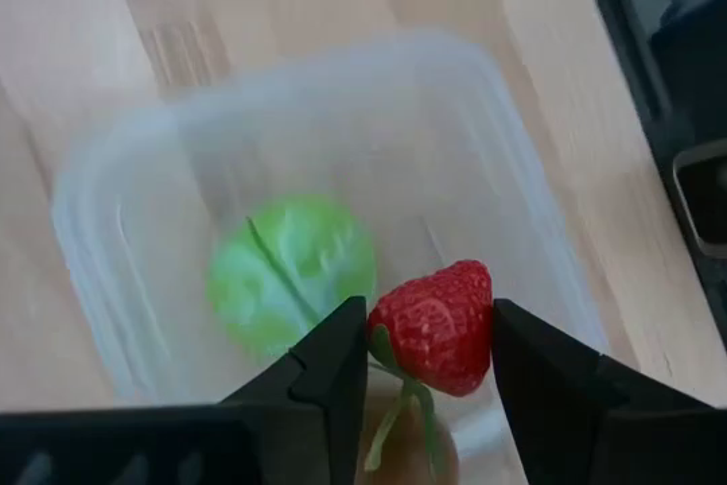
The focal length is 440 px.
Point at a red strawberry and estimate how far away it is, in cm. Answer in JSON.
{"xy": [434, 311], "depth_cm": 9.4}
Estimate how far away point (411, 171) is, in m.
0.174
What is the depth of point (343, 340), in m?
0.081
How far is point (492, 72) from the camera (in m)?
0.183
